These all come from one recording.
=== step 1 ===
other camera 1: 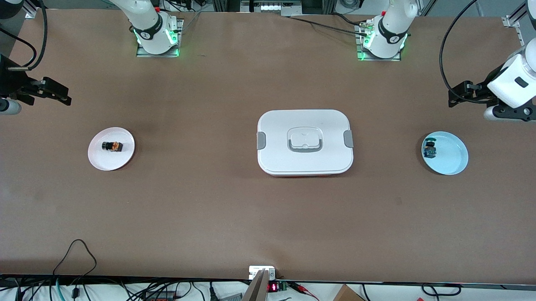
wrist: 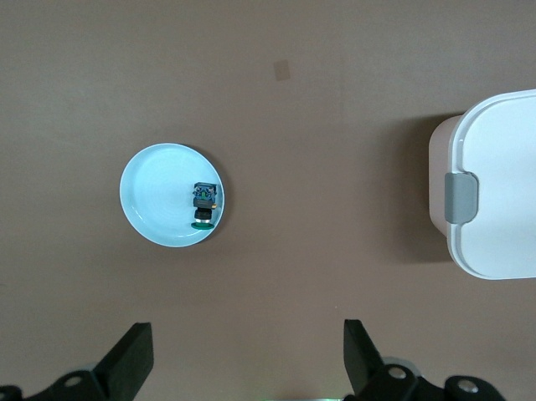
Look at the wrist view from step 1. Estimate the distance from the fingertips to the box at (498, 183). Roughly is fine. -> 38 cm
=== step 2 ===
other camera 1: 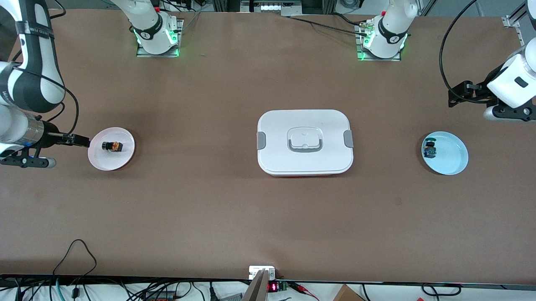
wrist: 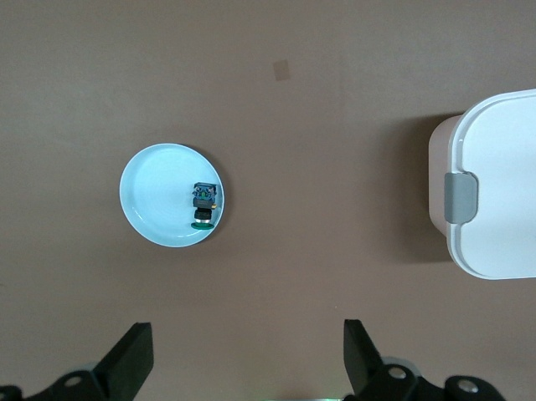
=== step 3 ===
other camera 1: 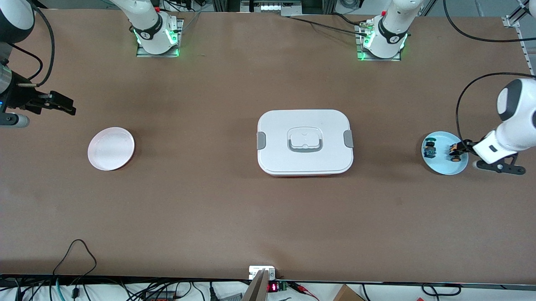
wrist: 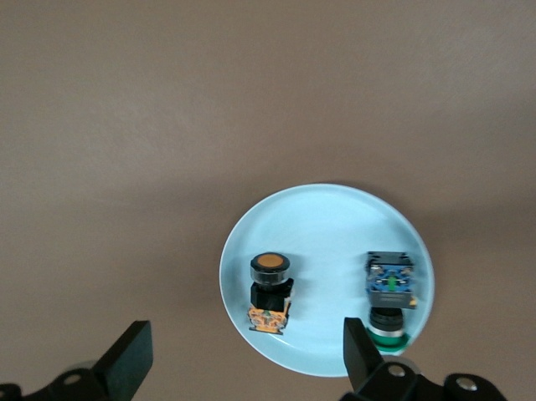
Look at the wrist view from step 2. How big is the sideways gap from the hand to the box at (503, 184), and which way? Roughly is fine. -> 29 cm to the right
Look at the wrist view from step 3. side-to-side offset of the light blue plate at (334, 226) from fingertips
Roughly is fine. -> 7 cm to the right
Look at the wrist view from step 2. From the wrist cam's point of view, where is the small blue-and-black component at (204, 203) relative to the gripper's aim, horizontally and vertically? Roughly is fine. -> 10 cm to the left / 3 cm up
